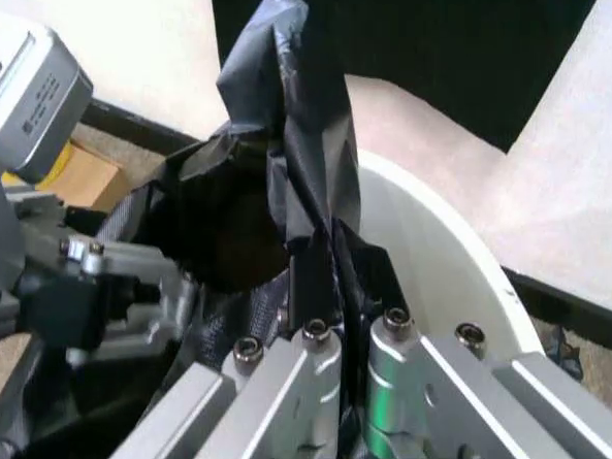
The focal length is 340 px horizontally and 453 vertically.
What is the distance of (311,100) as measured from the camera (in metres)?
0.135

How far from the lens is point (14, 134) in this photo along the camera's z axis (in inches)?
4.41

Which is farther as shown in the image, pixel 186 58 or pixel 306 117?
pixel 186 58

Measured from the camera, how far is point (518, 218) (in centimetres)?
41.1

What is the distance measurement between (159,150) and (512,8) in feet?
1.710

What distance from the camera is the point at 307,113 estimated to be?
0.435 ft

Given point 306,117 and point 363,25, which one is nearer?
point 306,117

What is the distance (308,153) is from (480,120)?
254 millimetres

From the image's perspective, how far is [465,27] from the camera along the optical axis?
0.929ft

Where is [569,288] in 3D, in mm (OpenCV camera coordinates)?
(345, 58, 447)

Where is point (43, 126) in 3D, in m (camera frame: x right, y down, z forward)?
(-0.097, -0.029, 0.120)

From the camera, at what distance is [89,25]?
47.1 centimetres

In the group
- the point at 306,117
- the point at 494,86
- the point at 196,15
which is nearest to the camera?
the point at 306,117

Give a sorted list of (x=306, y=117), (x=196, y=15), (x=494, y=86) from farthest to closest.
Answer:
(x=196, y=15)
(x=494, y=86)
(x=306, y=117)

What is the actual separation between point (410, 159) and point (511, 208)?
0.127m

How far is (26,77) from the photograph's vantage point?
113 millimetres

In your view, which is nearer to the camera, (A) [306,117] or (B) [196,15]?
(A) [306,117]

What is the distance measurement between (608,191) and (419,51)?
0.759ft

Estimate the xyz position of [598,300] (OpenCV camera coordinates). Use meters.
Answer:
(0.379, 0.070, 0.443)

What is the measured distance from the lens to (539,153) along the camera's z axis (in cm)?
35.5

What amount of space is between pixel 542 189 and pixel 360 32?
0.243 m

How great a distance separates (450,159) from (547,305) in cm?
23.0

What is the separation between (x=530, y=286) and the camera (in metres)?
0.464
